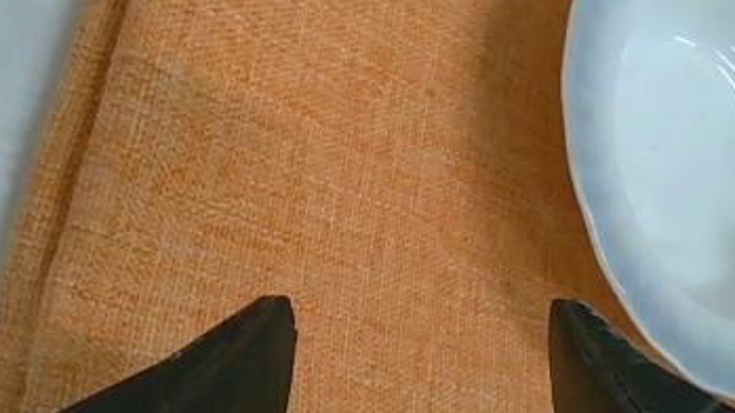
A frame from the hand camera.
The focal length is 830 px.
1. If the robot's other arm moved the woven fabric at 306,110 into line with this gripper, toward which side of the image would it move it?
right
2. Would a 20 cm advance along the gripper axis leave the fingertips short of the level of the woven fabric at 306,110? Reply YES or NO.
NO
